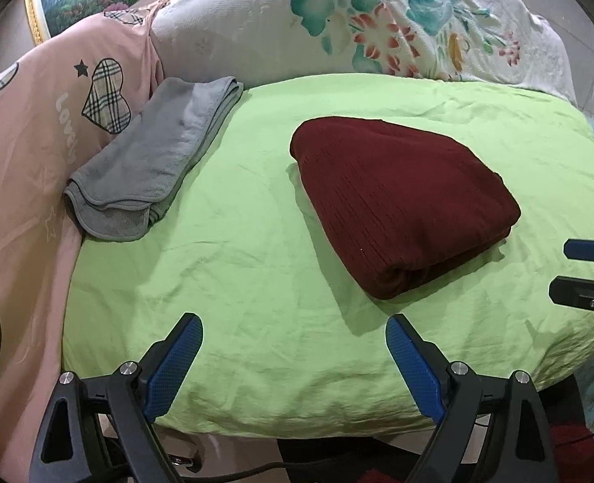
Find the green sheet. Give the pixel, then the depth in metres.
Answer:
(233, 266), 0.279 metres

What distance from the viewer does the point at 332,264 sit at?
0.26 meters

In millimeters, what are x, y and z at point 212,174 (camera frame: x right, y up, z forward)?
(-149, 118, 416)

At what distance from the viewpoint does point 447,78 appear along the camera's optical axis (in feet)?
1.67

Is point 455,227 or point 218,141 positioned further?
point 218,141

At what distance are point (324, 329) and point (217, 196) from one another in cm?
26.2

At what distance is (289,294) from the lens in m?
0.25

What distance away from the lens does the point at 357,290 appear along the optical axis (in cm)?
23.7

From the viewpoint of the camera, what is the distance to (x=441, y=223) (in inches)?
7.61

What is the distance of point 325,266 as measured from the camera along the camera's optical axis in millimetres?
261

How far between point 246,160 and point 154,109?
364 mm

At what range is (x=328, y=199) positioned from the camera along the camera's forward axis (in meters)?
0.25

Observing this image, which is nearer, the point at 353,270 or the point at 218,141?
the point at 353,270

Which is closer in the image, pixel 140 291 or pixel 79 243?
pixel 140 291

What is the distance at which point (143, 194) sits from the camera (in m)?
0.34

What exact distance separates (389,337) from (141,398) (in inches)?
4.18

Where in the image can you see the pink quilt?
(27, 145)

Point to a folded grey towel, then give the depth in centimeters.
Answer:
(152, 156), 40.8 centimeters

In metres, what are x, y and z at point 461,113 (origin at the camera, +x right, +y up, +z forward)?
(0.378, 0.295, 0.429)

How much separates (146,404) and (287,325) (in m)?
0.18
